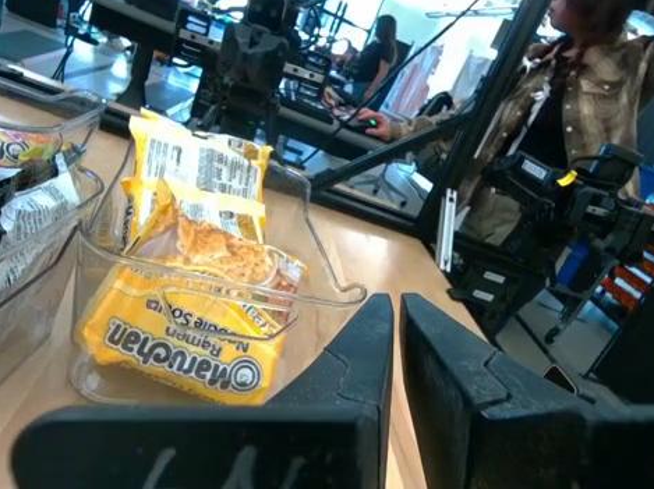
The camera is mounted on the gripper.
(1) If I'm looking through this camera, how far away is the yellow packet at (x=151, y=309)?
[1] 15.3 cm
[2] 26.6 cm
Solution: [2]
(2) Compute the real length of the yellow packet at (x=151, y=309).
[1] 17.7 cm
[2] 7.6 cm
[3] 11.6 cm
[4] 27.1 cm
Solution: [3]
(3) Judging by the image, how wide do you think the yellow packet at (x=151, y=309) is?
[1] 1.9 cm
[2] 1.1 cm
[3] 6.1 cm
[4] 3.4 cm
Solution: [3]
